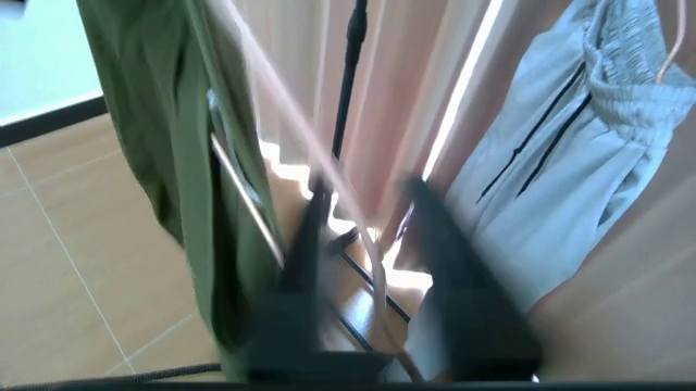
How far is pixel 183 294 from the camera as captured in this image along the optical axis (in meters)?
1.079

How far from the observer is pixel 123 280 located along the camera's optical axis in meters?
1.088

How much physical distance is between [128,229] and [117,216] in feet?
0.236

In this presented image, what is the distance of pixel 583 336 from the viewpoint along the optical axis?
0.760m

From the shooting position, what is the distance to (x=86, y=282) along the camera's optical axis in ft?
3.520

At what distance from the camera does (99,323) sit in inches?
39.65

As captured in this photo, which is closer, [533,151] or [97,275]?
[533,151]

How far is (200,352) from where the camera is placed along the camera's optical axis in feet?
3.235

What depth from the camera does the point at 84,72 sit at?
151.3 cm

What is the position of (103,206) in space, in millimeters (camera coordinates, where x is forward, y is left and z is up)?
(1234, 842, -37)

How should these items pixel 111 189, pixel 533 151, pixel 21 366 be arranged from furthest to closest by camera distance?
pixel 111 189
pixel 21 366
pixel 533 151

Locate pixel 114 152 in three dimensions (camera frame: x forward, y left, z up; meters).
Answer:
(1.381, 0.900, 0.171)

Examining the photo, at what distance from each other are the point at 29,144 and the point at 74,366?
929mm

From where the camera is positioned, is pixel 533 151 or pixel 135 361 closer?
pixel 533 151

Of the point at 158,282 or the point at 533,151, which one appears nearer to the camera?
the point at 533,151

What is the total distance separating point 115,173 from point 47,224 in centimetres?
26.9

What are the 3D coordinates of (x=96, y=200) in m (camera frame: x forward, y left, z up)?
(1.246, 0.878, -0.014)

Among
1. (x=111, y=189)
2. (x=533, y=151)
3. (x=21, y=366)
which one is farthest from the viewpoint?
(x=111, y=189)

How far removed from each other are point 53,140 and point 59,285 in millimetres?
652

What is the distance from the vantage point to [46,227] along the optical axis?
1.169 m

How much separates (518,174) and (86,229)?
1.311 meters

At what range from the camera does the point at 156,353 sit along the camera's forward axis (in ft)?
3.197

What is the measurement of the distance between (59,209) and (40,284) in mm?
277
